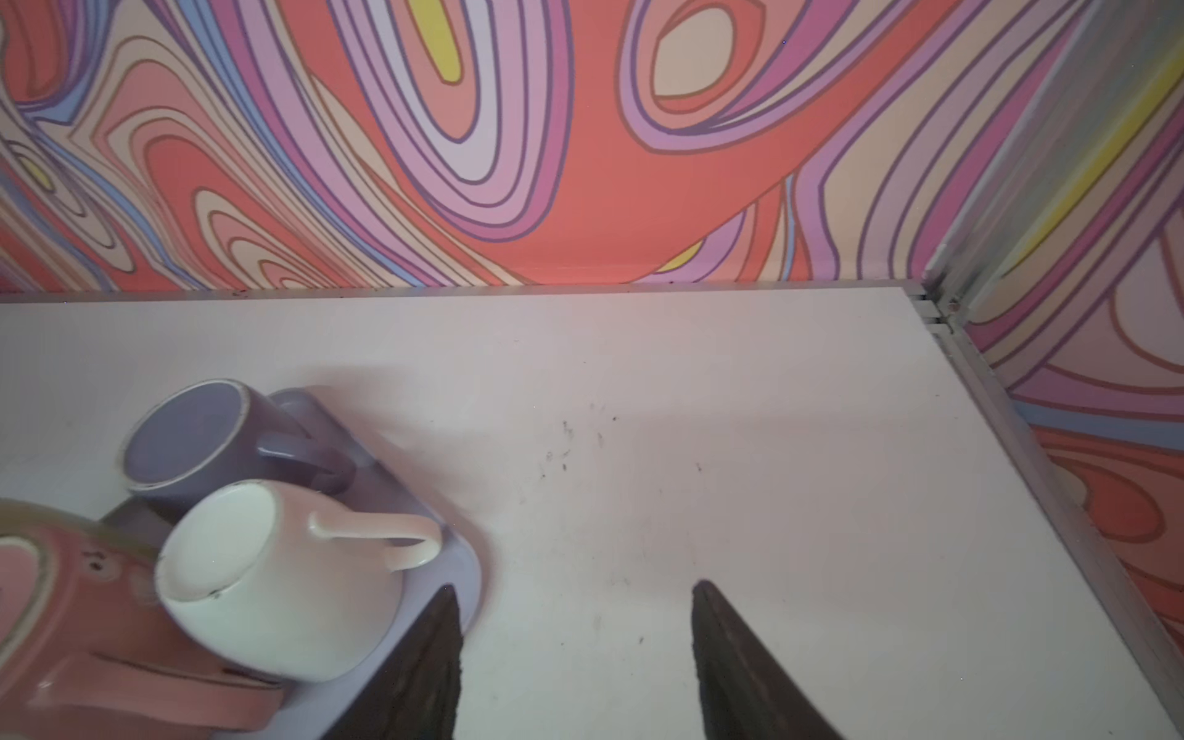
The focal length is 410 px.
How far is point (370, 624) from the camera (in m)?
0.235
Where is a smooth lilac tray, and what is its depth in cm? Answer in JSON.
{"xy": [318, 702], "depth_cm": 23.1}
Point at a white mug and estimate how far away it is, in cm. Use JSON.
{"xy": [277, 568], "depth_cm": 18.1}
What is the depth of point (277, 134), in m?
0.389
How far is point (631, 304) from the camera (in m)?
0.408
